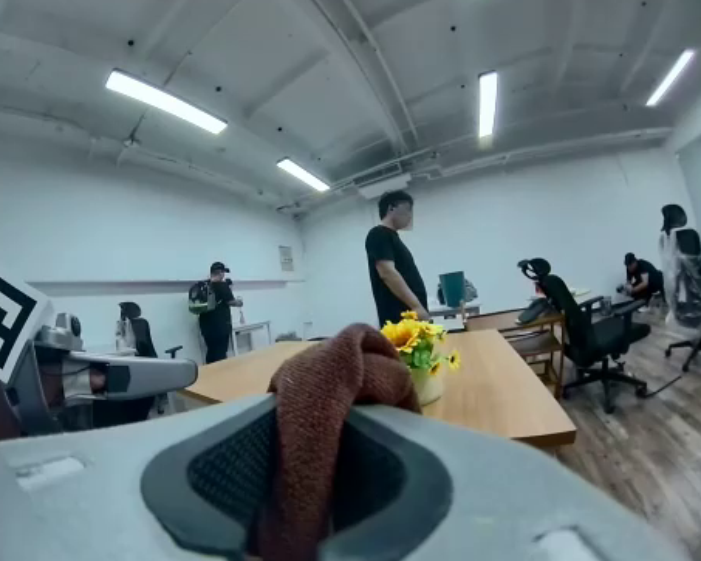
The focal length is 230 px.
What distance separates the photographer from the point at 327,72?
2.24 meters

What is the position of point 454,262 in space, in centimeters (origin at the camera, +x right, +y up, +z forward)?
(194.9, 32.5, 431.9)

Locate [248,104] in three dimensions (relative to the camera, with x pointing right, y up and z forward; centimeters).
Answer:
(-121.8, 228.0, 235.9)

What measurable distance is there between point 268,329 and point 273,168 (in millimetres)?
2826

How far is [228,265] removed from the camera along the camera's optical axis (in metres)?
3.46

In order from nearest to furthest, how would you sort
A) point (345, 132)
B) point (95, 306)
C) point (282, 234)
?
point (95, 306) < point (345, 132) < point (282, 234)

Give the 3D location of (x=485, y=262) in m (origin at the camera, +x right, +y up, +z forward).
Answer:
(2.456, 0.311, 4.085)

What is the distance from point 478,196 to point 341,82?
3121 millimetres

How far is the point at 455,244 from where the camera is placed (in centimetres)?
430.6

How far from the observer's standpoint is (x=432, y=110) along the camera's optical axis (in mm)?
3384

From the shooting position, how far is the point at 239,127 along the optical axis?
2.38 m

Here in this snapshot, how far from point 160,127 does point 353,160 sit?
3377 millimetres

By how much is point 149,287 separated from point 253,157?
2542mm

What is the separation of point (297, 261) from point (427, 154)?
11.471ft

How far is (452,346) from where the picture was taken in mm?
897

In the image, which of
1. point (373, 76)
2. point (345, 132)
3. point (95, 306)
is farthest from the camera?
point (345, 132)

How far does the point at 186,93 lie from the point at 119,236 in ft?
6.22

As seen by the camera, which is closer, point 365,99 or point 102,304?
point 102,304

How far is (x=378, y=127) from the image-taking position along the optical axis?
11.465 ft

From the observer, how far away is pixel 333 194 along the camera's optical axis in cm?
515.9

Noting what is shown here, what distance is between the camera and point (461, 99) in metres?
3.17

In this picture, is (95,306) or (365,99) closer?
(95,306)

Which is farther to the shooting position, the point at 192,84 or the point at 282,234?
the point at 282,234
